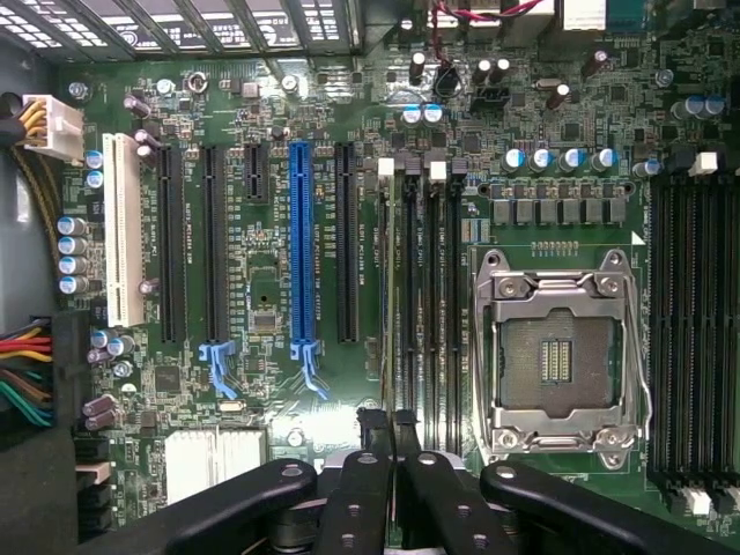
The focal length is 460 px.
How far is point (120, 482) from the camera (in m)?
0.219
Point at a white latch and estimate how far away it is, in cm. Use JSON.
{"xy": [386, 165], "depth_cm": 19.2}
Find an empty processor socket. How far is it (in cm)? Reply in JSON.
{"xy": [560, 359], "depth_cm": 20.9}
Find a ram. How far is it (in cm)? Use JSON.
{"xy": [386, 290], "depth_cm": 21.0}
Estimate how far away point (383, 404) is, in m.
0.213
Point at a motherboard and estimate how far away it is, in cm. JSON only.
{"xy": [266, 302], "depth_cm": 21.4}
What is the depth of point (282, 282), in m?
0.214
